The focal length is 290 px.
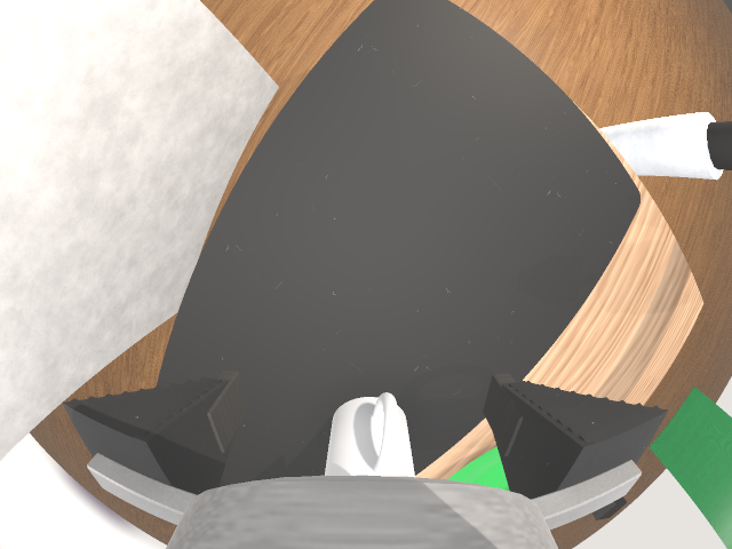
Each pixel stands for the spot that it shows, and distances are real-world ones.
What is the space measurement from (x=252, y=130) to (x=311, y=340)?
2.585ft

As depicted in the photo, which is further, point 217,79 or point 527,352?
point 217,79

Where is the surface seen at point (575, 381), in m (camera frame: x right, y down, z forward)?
(0.225, 0.115, 0.237)

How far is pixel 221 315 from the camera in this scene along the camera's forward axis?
0.22 metres

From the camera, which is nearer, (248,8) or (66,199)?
(66,199)

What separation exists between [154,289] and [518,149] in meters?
0.87

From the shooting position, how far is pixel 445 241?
20.0cm

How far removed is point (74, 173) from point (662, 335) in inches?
33.49

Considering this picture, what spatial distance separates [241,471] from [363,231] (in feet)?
1.05

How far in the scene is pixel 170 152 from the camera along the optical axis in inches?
18.42

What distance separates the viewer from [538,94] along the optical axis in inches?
6.57

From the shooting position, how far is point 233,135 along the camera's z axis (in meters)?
0.68

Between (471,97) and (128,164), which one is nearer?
(471,97)

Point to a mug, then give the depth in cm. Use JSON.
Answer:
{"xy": [365, 439], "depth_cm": 18.7}

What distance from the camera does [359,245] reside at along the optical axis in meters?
0.20

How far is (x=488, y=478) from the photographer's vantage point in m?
0.27

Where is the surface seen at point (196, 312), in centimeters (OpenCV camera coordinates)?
(-14.6, 3.3, 21.7)

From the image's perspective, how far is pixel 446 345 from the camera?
222mm
